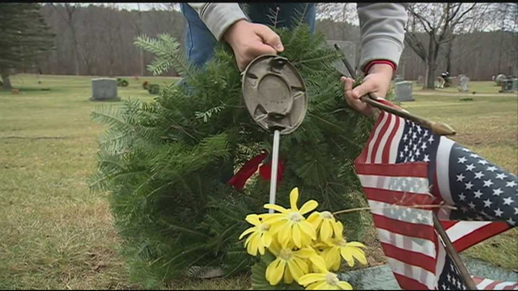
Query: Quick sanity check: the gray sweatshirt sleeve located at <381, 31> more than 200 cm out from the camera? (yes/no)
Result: no
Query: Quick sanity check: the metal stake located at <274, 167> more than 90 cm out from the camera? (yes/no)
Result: yes
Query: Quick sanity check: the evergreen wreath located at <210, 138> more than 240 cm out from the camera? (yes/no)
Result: no
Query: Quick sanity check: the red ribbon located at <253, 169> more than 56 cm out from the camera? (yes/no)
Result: yes
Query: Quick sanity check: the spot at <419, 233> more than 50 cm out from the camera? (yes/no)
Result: yes
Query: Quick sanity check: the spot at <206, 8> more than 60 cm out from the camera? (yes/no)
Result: yes
